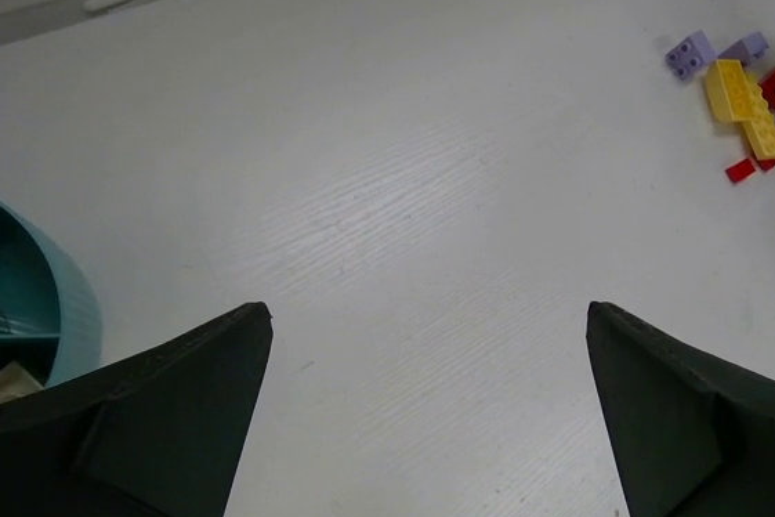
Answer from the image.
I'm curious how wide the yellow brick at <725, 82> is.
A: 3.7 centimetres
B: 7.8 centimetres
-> A
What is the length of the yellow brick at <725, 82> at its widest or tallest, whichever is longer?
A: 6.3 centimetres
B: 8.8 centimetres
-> A
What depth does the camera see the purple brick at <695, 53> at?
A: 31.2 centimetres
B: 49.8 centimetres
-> B
